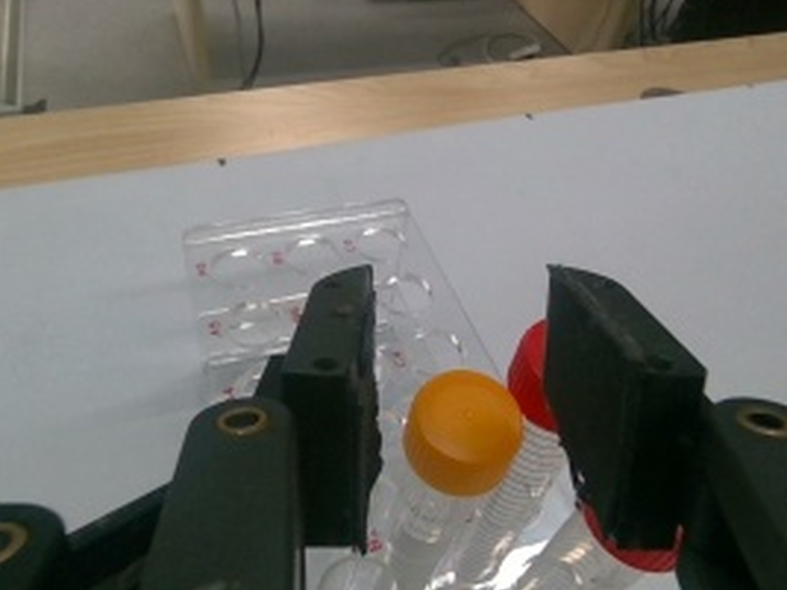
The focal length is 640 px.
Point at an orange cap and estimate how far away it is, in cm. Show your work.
Location: (462, 427)
Edges: (435, 485), (489, 377)
Apparent size = sqrt((489 - 435)**2 + (485 - 377)**2) = 121 px
Actual size ~ 2.2 cm
Depth = focal length * actual size / apparent size = 640 * 2.2 / 121 = 11.6 cm
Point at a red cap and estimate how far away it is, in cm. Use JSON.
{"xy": [532, 347], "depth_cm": 10.5}
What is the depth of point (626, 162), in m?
0.393
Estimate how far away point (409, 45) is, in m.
1.902
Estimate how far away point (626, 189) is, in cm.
37.5
